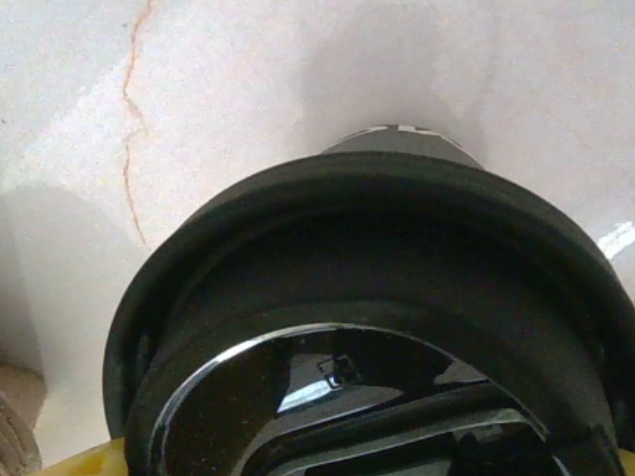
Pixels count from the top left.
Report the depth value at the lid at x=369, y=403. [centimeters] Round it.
8 centimeters
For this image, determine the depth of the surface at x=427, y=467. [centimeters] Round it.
8 centimeters
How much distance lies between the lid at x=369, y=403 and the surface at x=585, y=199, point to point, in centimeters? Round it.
14 centimeters
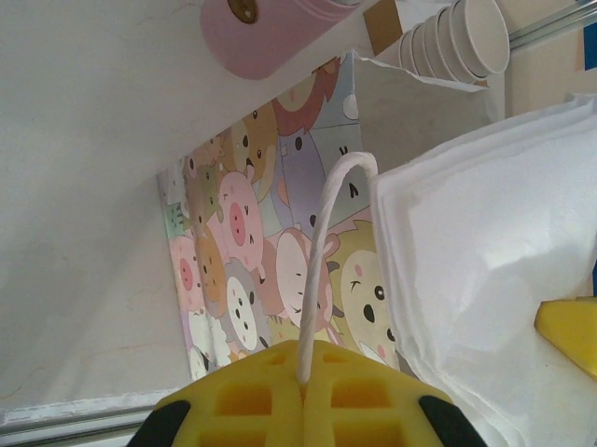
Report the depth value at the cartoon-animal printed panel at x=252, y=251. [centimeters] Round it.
21 centimeters
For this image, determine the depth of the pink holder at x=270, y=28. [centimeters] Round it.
34 centimeters
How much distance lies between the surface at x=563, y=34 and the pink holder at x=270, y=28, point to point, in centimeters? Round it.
80 centimeters
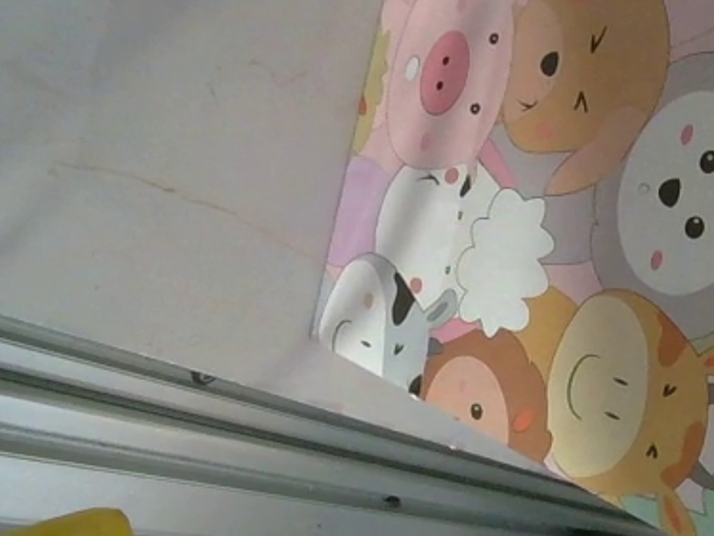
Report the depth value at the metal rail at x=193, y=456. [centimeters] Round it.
29 centimeters
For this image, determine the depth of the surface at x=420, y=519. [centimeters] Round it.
39 centimeters
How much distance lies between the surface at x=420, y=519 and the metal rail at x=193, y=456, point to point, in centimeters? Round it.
15 centimeters
